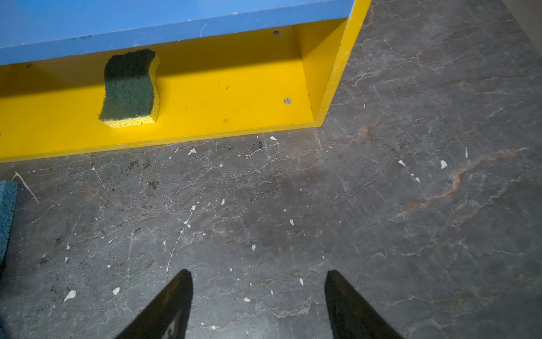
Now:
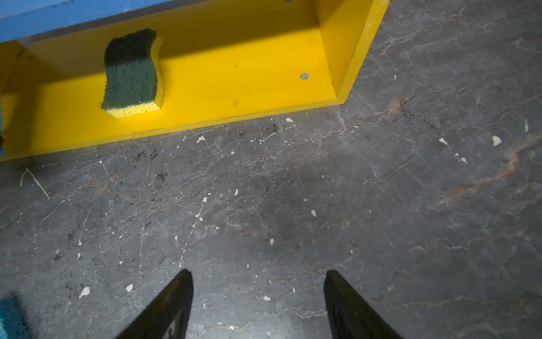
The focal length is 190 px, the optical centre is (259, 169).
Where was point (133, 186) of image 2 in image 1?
[125, 193]
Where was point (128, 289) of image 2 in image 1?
[114, 292]
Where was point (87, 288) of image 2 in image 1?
[73, 291]
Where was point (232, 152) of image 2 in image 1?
[220, 165]
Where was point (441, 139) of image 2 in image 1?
[400, 161]
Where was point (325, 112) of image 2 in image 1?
[304, 133]
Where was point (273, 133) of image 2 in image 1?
[258, 149]
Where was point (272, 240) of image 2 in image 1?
[254, 246]
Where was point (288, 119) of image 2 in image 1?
[272, 137]
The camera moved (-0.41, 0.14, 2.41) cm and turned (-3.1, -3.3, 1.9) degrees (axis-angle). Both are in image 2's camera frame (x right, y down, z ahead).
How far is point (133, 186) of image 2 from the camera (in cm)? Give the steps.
Match in image 1: (125, 193)
Lens distortion: small
Without the rotation = (125, 193) rotated by (3.1, 3.3, -1.9) degrees = (142, 186)
Shift in x = 142 − 133 = 9 px, too small to triangulate
Depth by eye ≈ 23.4 cm
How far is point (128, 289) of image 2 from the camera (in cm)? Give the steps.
Match in image 1: (114, 292)
Lens distortion: small, but non-square pixels can throw off triangulation
Depth by eye ≈ 19.9 cm
